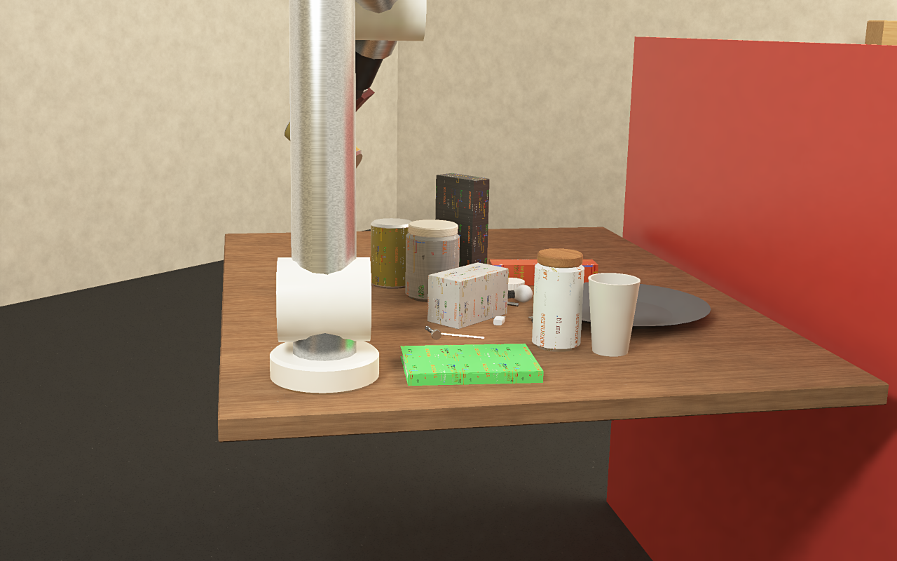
Operator: Using depth, how far is the jar seen at 558,299 from the bulb seen at 521,293 (cm)?
Robot: 27
Operator: Depth of the jar seen at 558,299 from the viewer (cm)?
Robot: 142
Operator: Are the camera and the book seen at 469,365 separated by more than 60 centimetres?
Robot: Yes
